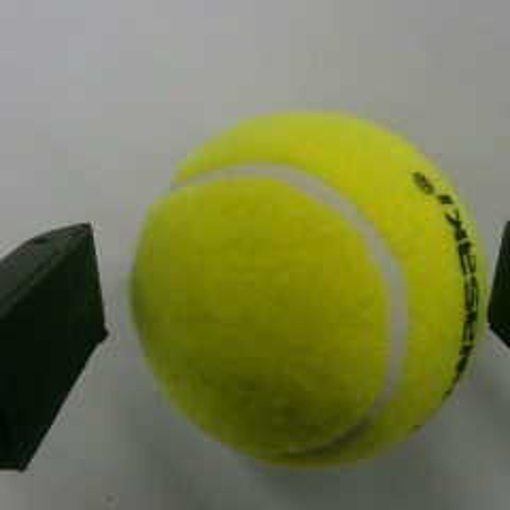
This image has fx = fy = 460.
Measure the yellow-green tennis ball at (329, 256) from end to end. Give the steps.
True size ≈ 5.6 cm
Edges: (213, 432), (405, 144)
Apparent size = sqrt((405 - 213)^2 + (432 - 144)^2) = 346 px
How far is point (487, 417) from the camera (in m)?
0.12
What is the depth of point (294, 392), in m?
0.07
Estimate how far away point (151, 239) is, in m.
0.08
